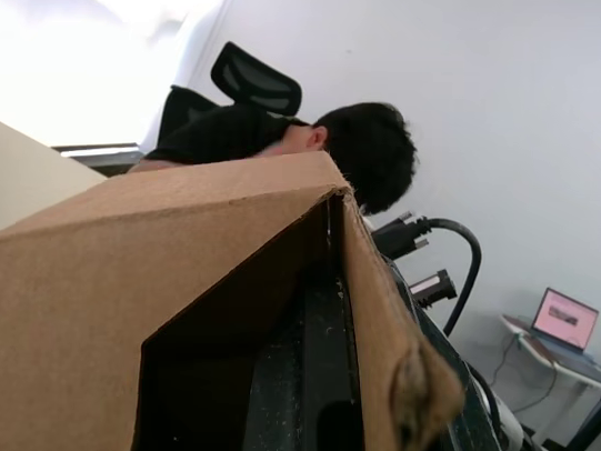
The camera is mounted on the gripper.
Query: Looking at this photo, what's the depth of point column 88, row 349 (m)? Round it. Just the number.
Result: 0.07
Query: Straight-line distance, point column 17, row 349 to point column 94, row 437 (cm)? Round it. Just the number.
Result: 2
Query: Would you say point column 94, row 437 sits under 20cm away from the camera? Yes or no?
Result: yes
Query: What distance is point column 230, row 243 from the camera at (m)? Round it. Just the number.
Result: 0.07
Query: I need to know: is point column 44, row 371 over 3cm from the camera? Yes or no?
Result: yes
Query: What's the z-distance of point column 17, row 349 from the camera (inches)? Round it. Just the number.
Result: 3
